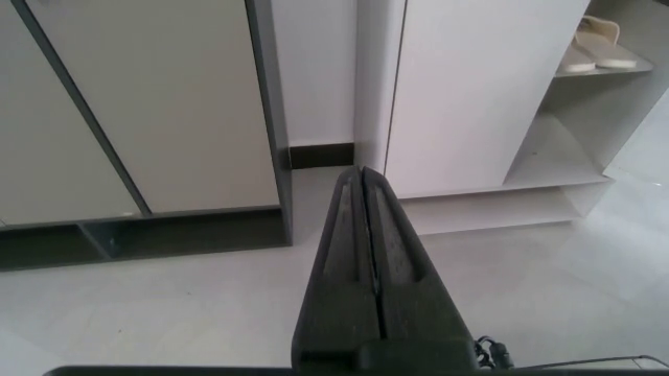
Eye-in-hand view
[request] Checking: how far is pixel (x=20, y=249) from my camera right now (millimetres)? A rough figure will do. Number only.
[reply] 800
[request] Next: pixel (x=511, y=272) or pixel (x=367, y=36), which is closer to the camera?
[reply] pixel (x=367, y=36)
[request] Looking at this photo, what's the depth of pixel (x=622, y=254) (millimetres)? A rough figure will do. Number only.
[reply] 842
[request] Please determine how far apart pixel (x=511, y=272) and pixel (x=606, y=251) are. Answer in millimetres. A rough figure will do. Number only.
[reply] 268
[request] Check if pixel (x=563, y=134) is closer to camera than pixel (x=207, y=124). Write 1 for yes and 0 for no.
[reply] 0
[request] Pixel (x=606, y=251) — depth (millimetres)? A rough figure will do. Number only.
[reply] 850
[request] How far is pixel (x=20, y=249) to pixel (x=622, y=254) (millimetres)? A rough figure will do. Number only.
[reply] 1462
